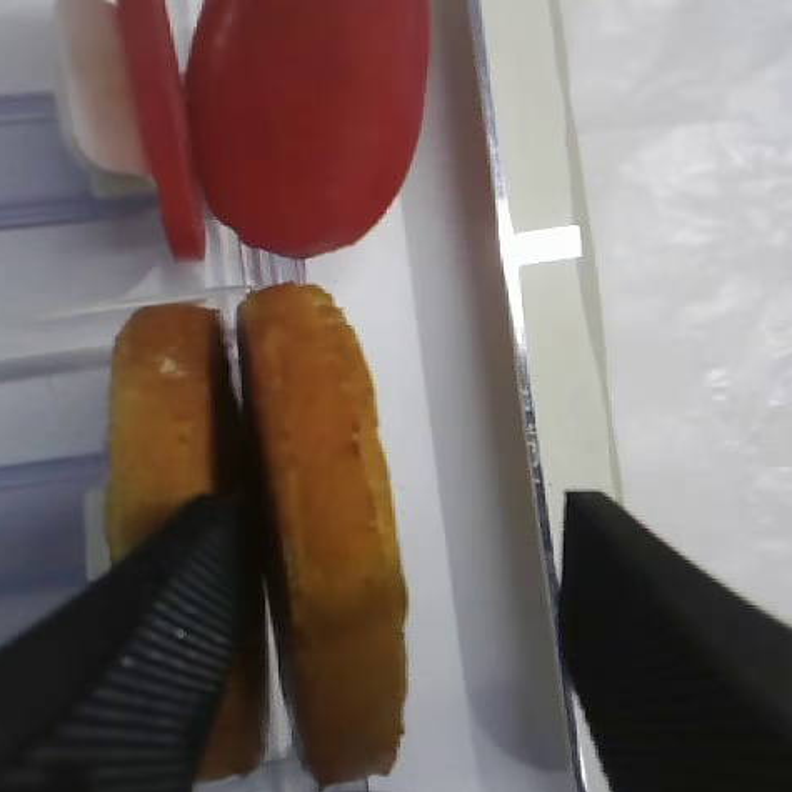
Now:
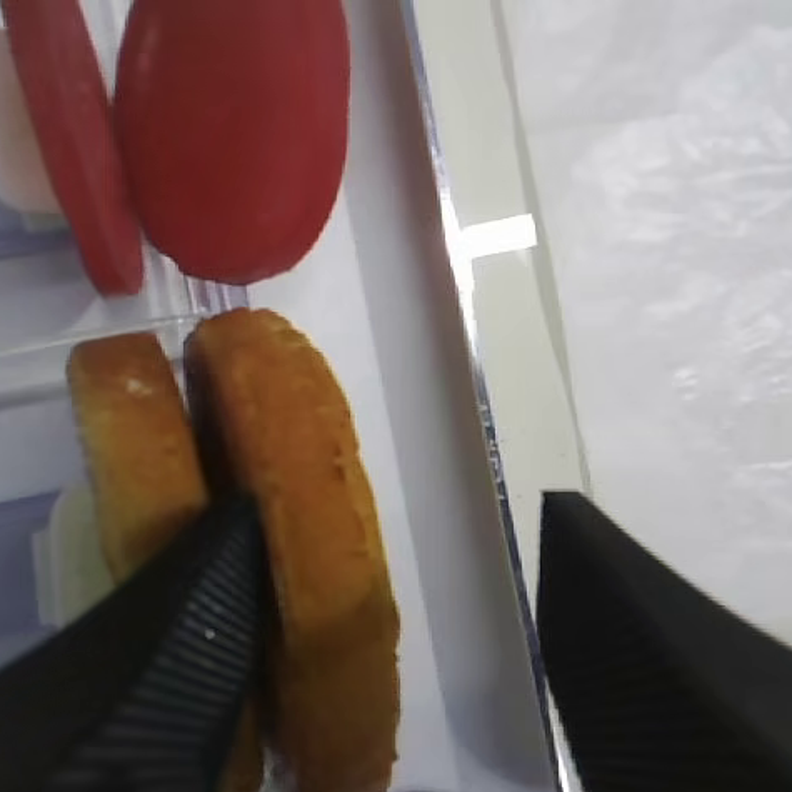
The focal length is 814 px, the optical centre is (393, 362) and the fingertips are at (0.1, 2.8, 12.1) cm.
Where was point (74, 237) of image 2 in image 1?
[156, 198]
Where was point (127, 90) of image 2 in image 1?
[200, 66]
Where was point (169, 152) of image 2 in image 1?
[240, 126]
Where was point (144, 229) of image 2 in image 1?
[207, 200]
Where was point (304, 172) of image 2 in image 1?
[378, 149]
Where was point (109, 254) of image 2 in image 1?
[189, 216]
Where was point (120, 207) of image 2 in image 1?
[191, 176]
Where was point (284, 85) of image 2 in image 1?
[364, 64]
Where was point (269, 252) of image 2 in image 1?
[332, 226]
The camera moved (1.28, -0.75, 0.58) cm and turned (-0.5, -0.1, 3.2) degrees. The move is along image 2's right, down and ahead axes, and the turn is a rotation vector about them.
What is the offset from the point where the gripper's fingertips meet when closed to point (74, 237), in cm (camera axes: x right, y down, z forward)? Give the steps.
In image 1: (156, 198)
Lens distortion: small
Without the rotation = (156, 198) rotated by (0.5, 0.1, -3.2) degrees = (148, 204)
Parallax in x = 148 − 74 = 74 px
Pixels from centre = 148 − 393 = -245 px
Depth = (focal length × move right − pixels from centre × move ahead) / parallax = (814 × 1.28 − (-245) × 0.58) / 74 = (1041.92 − (-142.1)) / 74 = 1184.02 / 74 = 16.0 cm
Right of the camera = (x − centre x) × depth / focal length = (74 − 393) × 16.0 / 814 = -6.3 cm
Down from the camera = (y − centre y) × depth / focal length = (237 − 362) × 16.0 / 814 = -2.5 cm
From the fingertips = (right, down, depth) − fingertips = (-6.3, -2.5, 16.0) − (0.1, 2.8, 12.1) = (-6.4, -5.3, 3.9) cm
Between the fingers? no
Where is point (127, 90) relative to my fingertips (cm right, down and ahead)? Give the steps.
In image 1: (200, 66)
Lens distortion: small
Without the rotation = (200, 66) rotated by (0.5, 0.1, -3.2) degrees = (184, 69)
Parallax in x = 184 − 127 = 57 px
Pixels from centre = 184 − 393 = -209 px
Depth = (focal length × move right − pixels from centre × move ahead) / parallax = (814 × 1.28 − (-209) × 0.58) / 57 = (1041.92 − (-121.22)) / 57 = 1163.14 / 57 = 20.4 cm
Right of the camera = (x − centre x) × depth / focal length = (127 − 393) × 20.4 / 814 = -6.7 cm
Down from the camera = (y − centre y) × depth / focal length = (90 − 362) × 20.4 / 814 = -6.8 cm
From the fingertips = (right, down, depth) − fingertips = (-6.7, -6.8, 20.4) − (0.1, 2.8, 12.1) = (-6.8, -9.6, 8.3) cm
Between the fingers? no
